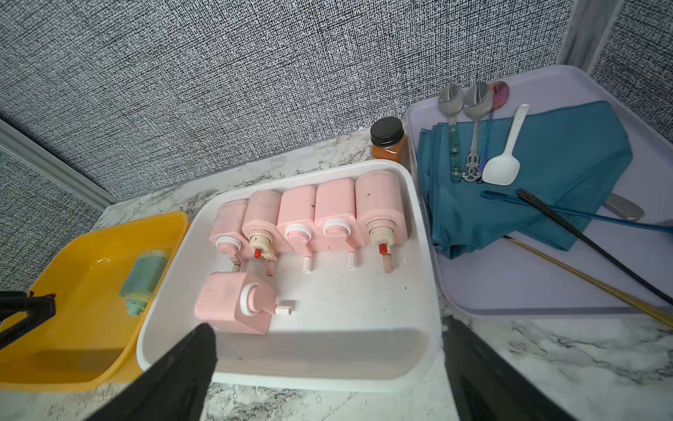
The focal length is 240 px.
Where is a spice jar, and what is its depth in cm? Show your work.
Location: (389, 138)
Opposite edges: (371, 140), (407, 140)
Apparent size = 407 − 371 = 36 px
True size ≈ 5.0 cm
Distance from the camera = focal length × true size / apparent size = 240 × 5.0 / 36 = 33.3 cm
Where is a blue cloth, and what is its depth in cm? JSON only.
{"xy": [573, 154], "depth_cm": 30.4}
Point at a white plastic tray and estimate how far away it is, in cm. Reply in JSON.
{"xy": [358, 335], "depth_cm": 27.7}
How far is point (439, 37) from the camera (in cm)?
42.8
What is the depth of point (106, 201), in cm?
78.2
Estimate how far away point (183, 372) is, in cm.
7.7
